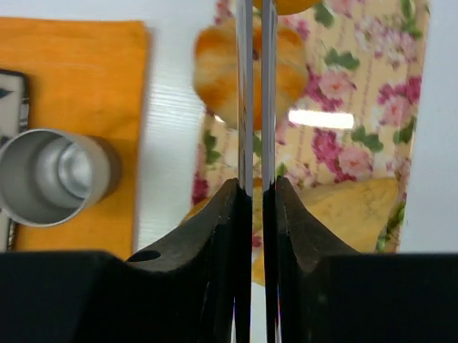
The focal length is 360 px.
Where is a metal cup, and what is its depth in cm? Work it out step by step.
Location: (52, 174)
Edges: (55, 130), (55, 224)
Size in pixels = 224 - 130 = 94 px
Actual size ~ 7.7 cm
Depth = focal length * actual size / size in pixels = 360 * 7.7 / 94 = 29.5 cm
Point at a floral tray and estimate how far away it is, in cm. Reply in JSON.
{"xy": [349, 130], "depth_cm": 36.7}
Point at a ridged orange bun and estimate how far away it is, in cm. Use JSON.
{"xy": [216, 48], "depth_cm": 31.9}
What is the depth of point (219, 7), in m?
0.36
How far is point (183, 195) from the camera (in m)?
0.36
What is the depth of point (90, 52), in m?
0.35
